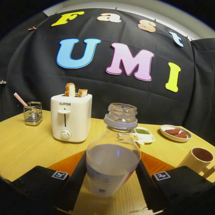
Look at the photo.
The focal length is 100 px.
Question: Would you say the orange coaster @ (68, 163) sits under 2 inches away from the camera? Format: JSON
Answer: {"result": false}

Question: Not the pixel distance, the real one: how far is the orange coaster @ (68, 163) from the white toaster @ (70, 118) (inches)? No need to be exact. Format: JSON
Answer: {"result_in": 7}

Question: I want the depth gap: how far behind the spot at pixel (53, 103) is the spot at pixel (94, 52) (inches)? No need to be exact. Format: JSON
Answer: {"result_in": 13}

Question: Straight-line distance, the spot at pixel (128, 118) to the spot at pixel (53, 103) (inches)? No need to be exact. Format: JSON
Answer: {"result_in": 9}

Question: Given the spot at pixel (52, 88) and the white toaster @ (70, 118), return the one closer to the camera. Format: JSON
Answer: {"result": "white toaster @ (70, 118)"}

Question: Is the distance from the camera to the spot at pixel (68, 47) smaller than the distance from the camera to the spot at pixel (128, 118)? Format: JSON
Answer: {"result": false}

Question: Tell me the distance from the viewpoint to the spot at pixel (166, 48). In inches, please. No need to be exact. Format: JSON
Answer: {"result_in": 24}

